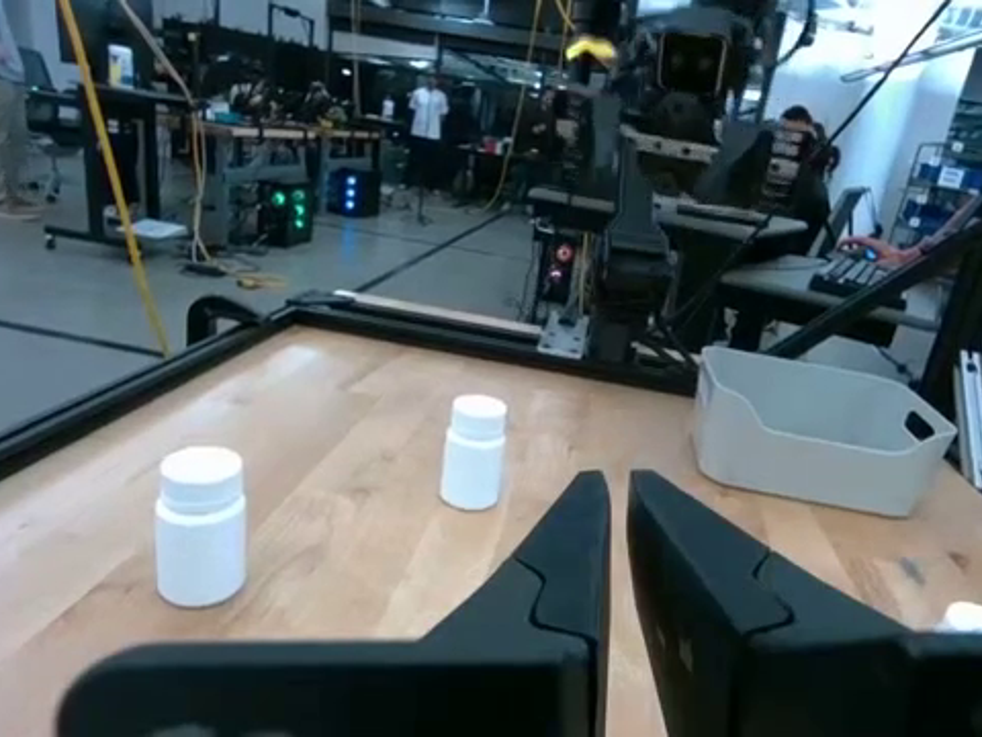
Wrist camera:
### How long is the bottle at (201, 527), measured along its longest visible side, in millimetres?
about 79 mm

